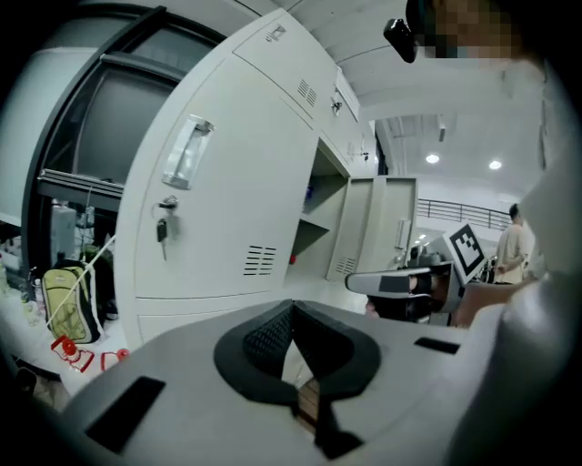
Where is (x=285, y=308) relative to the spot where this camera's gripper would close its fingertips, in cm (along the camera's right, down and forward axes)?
(-1.3, 0.1, -1.9)

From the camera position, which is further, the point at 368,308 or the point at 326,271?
the point at 326,271

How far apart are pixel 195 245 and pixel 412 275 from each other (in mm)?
288

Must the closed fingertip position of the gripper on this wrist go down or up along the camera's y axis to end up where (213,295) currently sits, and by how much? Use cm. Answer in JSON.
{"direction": "down", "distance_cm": 5.5}

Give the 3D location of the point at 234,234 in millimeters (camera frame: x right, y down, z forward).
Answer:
(-95, 4, 218)

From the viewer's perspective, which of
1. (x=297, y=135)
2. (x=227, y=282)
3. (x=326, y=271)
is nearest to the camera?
(x=227, y=282)

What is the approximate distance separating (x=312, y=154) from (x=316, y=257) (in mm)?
405

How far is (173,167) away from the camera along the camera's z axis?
137 millimetres

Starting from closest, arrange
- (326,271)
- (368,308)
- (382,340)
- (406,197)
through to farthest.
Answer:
(382,340), (368,308), (406,197), (326,271)

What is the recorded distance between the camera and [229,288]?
22.5 centimetres

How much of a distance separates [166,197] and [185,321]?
0.200 m

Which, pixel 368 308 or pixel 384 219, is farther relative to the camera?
pixel 384 219

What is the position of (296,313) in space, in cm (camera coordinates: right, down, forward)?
(0.4, 6.1, 9.5)

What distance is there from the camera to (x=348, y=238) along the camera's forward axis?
49.2 cm

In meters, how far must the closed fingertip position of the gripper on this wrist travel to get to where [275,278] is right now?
0.205

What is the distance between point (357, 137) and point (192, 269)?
2.471 ft

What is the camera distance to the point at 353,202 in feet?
1.645

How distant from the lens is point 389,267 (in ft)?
1.242

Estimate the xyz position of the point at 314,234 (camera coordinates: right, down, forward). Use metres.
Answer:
(0.101, 0.010, 0.609)

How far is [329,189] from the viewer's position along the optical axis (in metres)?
0.592

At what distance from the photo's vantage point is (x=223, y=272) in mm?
213

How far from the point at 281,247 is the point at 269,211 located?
0.084 meters

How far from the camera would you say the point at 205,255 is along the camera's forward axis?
0.189 m

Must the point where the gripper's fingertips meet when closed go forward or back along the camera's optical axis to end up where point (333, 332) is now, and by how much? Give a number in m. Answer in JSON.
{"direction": "back", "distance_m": 0.048}

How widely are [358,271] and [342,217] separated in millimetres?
211

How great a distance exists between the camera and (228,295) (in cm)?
22.7

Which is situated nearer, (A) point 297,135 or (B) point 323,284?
(A) point 297,135
